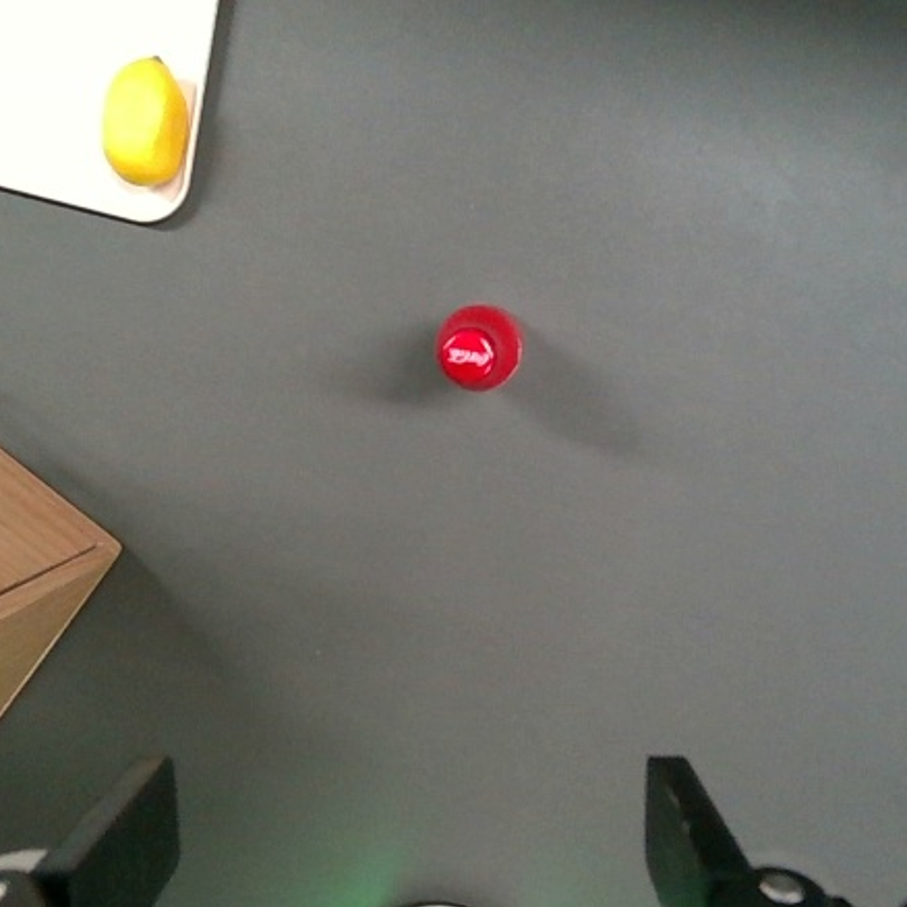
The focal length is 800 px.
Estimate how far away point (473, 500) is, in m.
0.617
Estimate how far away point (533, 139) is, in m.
0.555
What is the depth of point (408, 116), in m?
0.558
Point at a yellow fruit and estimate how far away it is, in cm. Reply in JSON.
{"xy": [145, 114], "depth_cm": 52.7}
